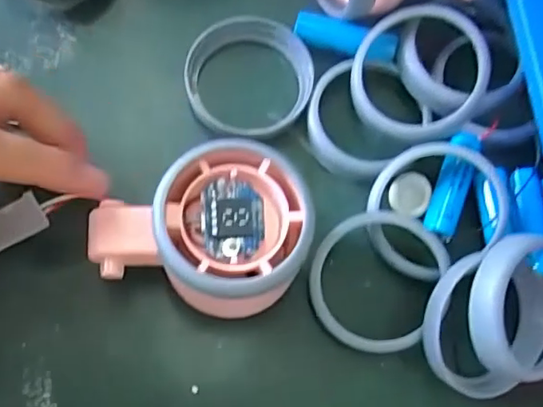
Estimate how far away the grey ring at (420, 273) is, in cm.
23.5
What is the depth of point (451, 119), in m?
0.243
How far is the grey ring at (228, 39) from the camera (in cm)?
26.1
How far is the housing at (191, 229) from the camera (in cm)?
22.3
